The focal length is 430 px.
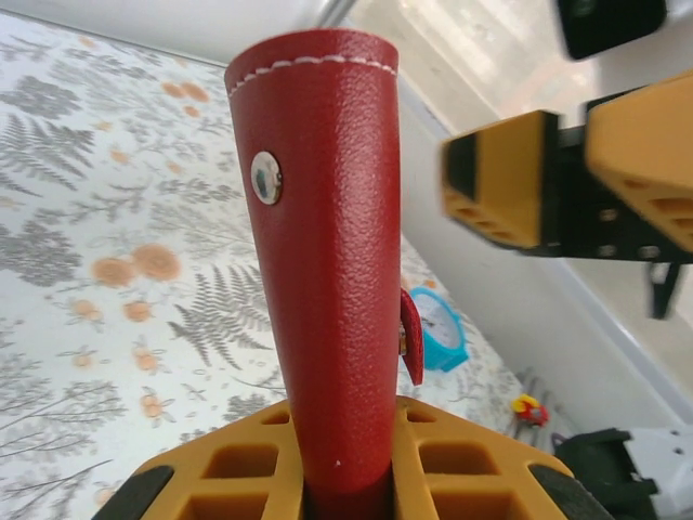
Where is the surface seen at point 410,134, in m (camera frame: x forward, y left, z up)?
(0.823, -0.133, 0.242)

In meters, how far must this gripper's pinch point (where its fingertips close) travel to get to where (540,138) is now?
0.146

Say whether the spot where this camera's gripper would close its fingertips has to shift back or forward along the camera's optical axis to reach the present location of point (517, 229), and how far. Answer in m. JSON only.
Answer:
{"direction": "forward", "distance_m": 0.083}

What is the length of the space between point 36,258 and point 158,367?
0.119 m

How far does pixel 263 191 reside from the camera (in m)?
0.053

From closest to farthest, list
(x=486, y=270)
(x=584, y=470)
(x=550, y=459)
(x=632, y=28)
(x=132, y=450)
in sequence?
(x=550, y=459), (x=632, y=28), (x=132, y=450), (x=584, y=470), (x=486, y=270)

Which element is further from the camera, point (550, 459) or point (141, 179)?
point (141, 179)

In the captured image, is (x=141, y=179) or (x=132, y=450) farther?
(x=141, y=179)

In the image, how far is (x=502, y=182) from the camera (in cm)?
17.0

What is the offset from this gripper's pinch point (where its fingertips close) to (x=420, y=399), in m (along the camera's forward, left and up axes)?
(0.406, -0.091, -0.128)

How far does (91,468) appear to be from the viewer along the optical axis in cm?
25.2

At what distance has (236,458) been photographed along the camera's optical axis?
7.1 centimetres

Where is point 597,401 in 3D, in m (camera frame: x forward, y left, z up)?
(0.734, -0.444, -0.245)

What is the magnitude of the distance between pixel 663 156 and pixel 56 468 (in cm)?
31.3

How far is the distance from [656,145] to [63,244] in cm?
37.1

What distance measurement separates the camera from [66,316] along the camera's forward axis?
0.297 metres

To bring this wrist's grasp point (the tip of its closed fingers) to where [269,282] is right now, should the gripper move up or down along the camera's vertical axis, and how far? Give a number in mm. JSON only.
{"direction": "up", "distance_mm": 32}

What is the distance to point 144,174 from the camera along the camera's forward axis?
433mm

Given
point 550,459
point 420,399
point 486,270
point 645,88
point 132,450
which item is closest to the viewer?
point 550,459

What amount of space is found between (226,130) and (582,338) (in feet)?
2.187

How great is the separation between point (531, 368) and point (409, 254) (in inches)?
12.41

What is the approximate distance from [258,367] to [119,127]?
299 millimetres

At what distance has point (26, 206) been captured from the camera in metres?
0.329

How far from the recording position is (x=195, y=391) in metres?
0.324

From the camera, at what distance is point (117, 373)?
296mm

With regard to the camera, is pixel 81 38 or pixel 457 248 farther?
pixel 457 248

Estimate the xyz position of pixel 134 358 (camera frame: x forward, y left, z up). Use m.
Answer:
(0.311, 0.152, -0.072)
